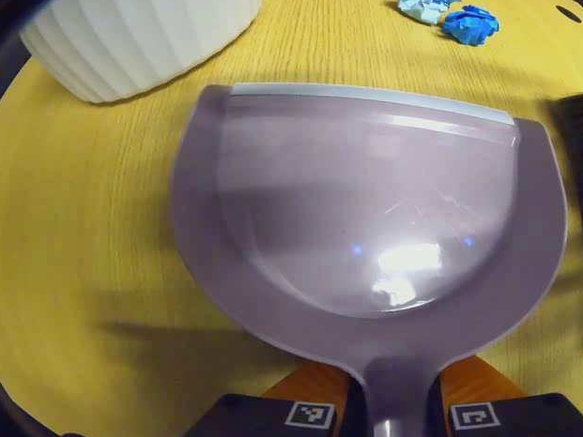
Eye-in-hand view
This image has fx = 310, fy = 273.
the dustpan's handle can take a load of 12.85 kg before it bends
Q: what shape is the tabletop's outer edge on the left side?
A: curved, looks rounded
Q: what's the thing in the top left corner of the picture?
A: It's a white object with a ribbed surface, only partly in view.
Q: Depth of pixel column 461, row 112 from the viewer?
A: approximately 14.9 cm
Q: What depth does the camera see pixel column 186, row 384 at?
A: approximately 16.1 cm
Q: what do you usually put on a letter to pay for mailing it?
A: a postage stamp
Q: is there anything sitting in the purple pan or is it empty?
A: empty
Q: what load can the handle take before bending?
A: 12.85 kg
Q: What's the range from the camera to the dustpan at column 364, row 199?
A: approximately 15.8 cm
